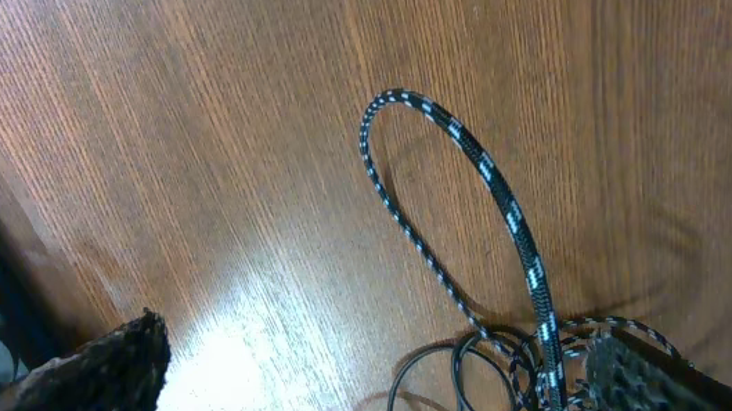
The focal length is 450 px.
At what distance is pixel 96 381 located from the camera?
0.075 metres

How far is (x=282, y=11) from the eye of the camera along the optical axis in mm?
201

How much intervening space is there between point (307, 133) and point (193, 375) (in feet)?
0.578

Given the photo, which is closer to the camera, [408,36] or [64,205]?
[408,36]

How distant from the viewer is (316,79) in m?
0.213

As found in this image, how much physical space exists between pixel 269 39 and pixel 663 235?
23.6 centimetres

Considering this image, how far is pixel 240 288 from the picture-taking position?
0.859ft

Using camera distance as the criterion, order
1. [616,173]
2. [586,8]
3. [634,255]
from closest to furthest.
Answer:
1. [586,8]
2. [616,173]
3. [634,255]

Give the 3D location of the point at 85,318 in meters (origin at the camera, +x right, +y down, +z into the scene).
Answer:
(-0.165, 0.067, 0.273)

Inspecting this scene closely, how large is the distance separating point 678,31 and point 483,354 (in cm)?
20.6

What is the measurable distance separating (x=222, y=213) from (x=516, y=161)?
15.7 centimetres

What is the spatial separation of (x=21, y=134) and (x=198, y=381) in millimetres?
172

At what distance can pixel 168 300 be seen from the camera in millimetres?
266

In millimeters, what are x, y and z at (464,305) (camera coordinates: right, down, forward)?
(58, 59, 265)

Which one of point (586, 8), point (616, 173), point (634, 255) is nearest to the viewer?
point (586, 8)

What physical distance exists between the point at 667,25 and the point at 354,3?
14.7cm

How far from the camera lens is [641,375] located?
0.080m

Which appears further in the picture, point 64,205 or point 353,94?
point 64,205

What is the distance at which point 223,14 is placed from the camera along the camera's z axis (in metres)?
0.202

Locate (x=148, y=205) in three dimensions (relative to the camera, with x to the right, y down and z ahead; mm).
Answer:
(-114, 0, 242)

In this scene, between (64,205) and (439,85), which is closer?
(439,85)

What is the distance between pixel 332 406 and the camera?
11.78 inches

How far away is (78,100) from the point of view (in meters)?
0.219
